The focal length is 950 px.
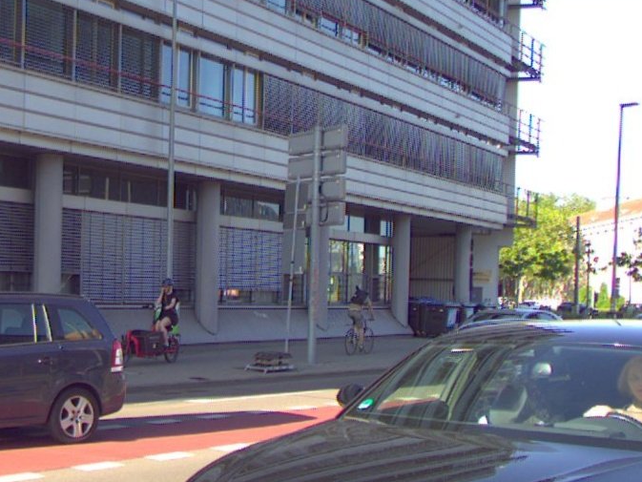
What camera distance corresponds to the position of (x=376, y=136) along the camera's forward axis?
32.3 meters

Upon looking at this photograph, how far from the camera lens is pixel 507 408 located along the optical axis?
532 cm

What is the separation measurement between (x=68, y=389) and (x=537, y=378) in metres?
5.88

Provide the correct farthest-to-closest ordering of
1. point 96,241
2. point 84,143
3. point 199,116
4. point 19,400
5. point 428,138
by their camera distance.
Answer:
point 428,138 → point 199,116 → point 96,241 → point 84,143 → point 19,400

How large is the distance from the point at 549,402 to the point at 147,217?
19.1 metres

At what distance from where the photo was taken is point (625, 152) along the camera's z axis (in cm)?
3849

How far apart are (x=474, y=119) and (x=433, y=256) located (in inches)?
371

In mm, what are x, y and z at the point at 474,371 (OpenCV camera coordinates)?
(840, 724, 5770)

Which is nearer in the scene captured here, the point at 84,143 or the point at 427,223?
the point at 84,143

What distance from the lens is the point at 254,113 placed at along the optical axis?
26.4m

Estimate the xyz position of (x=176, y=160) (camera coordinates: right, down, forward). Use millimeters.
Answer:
(-3466, -1893, 23002)

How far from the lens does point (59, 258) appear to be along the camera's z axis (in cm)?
1988

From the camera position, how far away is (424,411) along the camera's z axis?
15.0 ft

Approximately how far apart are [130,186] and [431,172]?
15.1 metres

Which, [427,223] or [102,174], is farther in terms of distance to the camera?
[427,223]

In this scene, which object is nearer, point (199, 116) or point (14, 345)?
point (14, 345)

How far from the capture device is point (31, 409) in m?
9.52

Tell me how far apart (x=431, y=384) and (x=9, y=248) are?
1609cm

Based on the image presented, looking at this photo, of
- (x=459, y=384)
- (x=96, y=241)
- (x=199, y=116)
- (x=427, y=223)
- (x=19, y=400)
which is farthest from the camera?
(x=427, y=223)

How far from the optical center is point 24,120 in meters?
18.4

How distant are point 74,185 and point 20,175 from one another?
178 cm

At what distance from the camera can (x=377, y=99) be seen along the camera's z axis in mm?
32067

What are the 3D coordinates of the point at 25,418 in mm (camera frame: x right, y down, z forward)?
(-3057, 1791, 9513)
